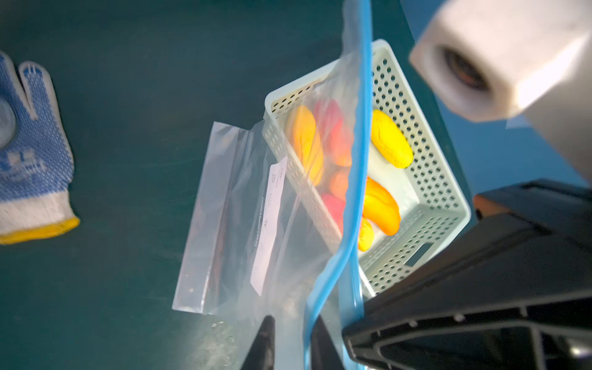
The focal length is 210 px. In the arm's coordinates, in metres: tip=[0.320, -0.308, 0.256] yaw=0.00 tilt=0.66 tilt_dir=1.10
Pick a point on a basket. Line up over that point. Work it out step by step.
Basket: pixel (424, 189)
Spot straight below the gripper: (292, 318)
Gap right in the image ≈ 0.343 m
Gap up in the image ≈ 0.105 m
Image right, in the arm's axes = (cos(yaw), sin(yaw)) = (cos(0.00), sin(0.00)) = (1.000, 0.000)
Image up, in the arm's axes = (-sin(yaw), cos(yaw)) = (0.000, 1.000)
Move = gap right × image right + gap up × image up = 0.343 × (1.000, 0.000) + 0.105 × (0.000, 1.000) = (0.343, 0.105) m
Target = tip + move = (0.320, -0.308) + (0.343, 0.105) = (0.663, -0.203) m
Length of the move = √(0.343² + 0.105²) = 0.359 m
Lined up before the move (within 0.02 m)? 0.359 ≥ 0.02, so no
